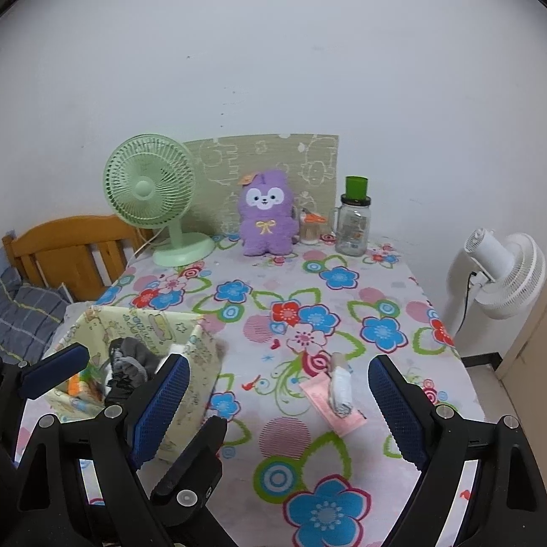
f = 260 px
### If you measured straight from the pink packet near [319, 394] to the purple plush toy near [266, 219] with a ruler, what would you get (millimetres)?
421mm

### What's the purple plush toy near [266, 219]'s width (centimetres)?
12.9cm

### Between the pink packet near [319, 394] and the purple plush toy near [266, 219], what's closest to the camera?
the pink packet

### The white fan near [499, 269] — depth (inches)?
21.4in

